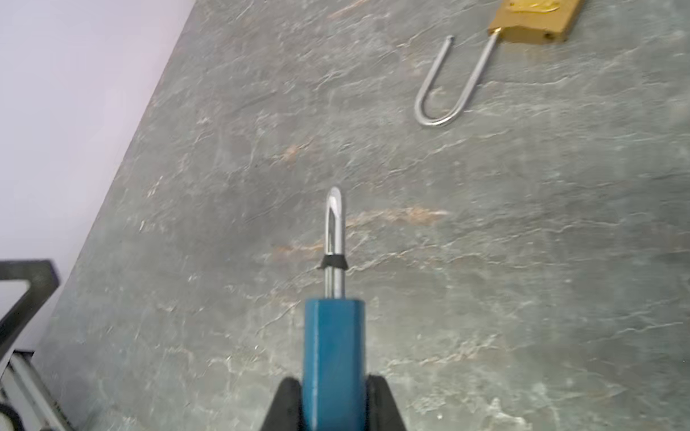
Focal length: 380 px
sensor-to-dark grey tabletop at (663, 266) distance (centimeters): 20.5
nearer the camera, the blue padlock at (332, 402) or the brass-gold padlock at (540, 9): blue padlock
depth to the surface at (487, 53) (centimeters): 29.4
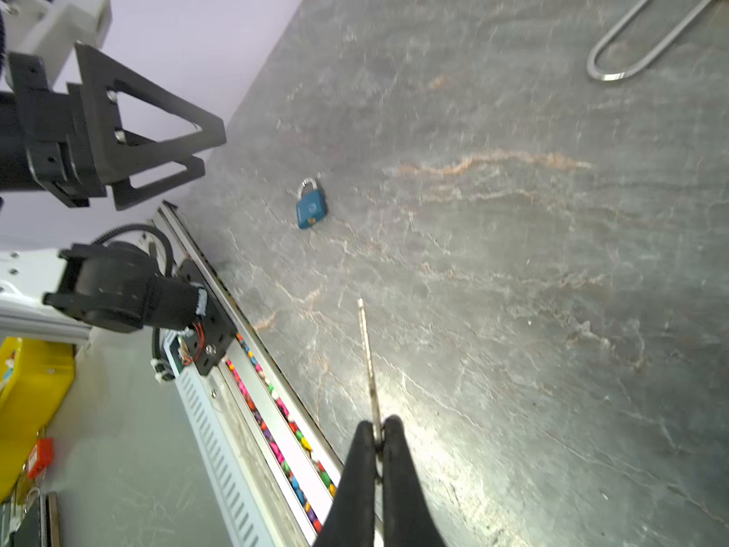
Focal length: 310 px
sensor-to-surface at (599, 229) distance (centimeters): 21.0
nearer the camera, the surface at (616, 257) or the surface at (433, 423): surface at (616, 257)
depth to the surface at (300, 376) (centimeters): 32.4
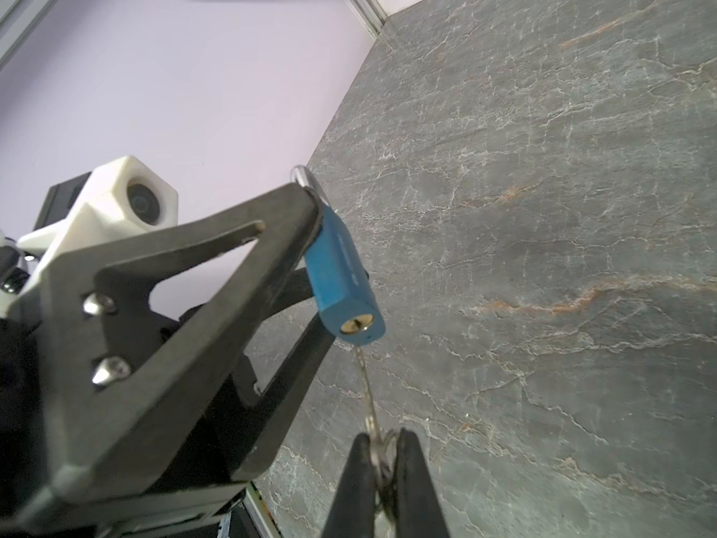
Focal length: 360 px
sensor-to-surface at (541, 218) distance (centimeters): 28.1
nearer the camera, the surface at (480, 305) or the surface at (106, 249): surface at (106, 249)
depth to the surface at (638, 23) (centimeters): 29.0
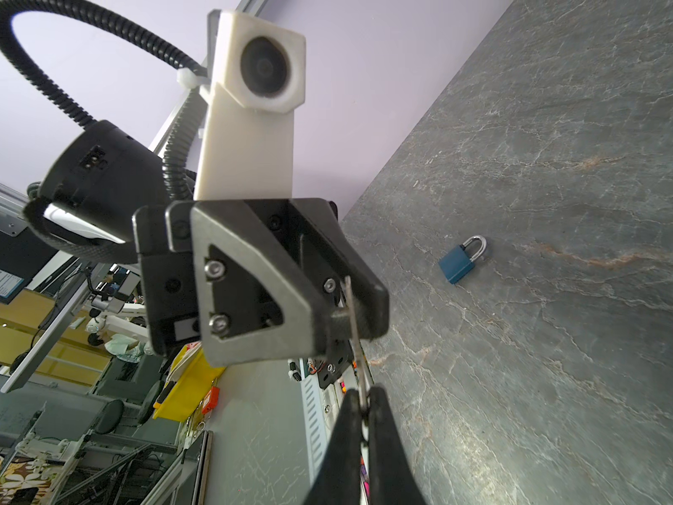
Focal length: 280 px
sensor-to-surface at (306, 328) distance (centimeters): 8.2
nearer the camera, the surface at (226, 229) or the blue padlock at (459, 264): surface at (226, 229)
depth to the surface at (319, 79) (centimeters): 60.4
